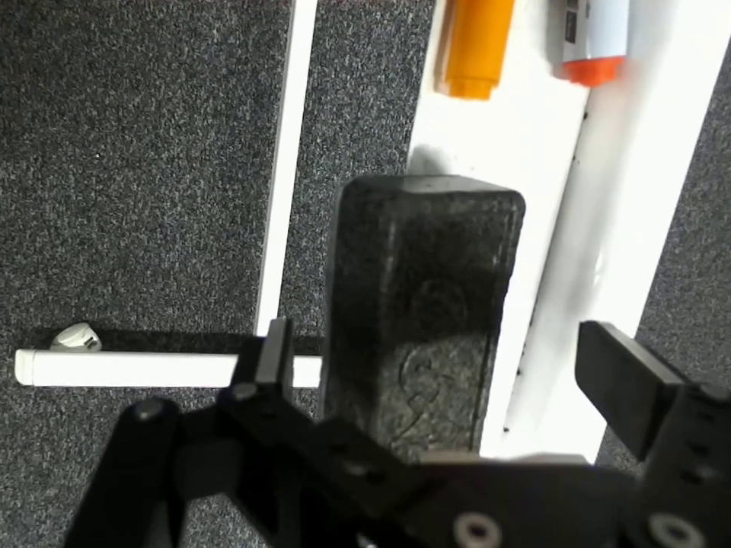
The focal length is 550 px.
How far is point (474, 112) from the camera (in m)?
0.183
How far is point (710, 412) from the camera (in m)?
0.113
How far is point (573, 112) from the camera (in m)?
0.194
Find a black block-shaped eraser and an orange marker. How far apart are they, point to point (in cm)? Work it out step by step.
Black block-shaped eraser: pixel (426, 266), depth ≈ 15.1 cm
Orange marker: pixel (478, 45), depth ≈ 16.6 cm
Offset in the image plane ≈ 6.9 cm
Depth offset = 16.6 − 15.1 = 1.5 cm
Straight-line distance = √(offset in the image plane² + depth offset²) = √(6.9² + 1.5²) = 7.1 cm
